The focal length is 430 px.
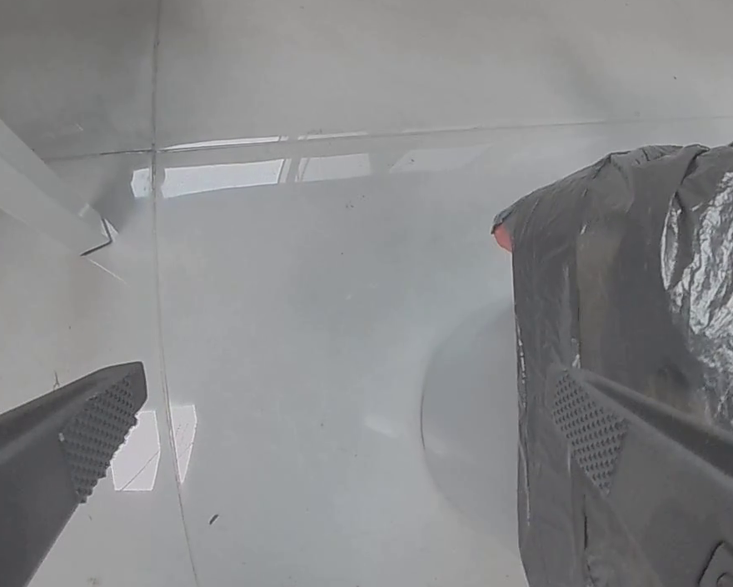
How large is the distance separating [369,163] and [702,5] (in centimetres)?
78.5

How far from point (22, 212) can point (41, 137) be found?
0.490ft

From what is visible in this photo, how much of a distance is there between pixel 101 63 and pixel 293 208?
0.719ft

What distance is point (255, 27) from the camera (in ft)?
1.113

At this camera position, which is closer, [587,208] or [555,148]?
[587,208]

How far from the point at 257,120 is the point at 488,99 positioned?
0.232 metres

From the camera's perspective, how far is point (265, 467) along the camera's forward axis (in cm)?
30.5

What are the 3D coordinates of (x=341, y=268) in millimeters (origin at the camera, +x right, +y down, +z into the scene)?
(-20, -19, 337)

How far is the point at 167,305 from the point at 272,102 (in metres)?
0.189

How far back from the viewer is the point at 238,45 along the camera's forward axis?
334 mm

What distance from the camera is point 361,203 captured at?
1.139ft

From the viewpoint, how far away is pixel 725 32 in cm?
57.5

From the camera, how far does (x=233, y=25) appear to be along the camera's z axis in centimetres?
33.4

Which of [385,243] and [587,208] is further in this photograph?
[385,243]

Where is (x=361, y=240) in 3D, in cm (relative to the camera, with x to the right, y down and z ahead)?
(-0.4, -4.2, 34.4)

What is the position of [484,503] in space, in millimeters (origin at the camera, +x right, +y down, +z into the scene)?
(93, 171, 343)

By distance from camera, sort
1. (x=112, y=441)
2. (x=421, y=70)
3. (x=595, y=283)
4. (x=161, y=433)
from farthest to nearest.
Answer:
(x=421, y=70)
(x=161, y=433)
(x=595, y=283)
(x=112, y=441)

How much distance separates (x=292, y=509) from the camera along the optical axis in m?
0.306

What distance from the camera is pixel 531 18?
1.420 feet

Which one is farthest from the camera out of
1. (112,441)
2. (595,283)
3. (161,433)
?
(161,433)

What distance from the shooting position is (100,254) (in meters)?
0.290

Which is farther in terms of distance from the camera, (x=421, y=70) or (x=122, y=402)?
(x=421, y=70)

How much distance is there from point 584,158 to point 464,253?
19.4 centimetres
